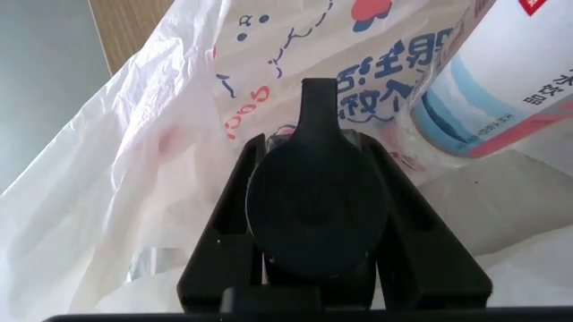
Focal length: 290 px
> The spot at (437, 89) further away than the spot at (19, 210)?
yep
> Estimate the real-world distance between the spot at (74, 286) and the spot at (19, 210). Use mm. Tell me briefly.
approx 36 millimetres
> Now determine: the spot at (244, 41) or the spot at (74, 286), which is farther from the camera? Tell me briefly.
I think the spot at (244, 41).
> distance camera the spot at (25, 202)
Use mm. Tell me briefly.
It's roughly 110 millimetres from the lens.
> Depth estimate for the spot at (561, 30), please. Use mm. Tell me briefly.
I'd say 76 millimetres.
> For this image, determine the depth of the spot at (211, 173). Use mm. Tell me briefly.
156 millimetres or so.
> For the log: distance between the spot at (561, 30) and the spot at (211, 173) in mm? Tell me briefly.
I'd say 144 millimetres.
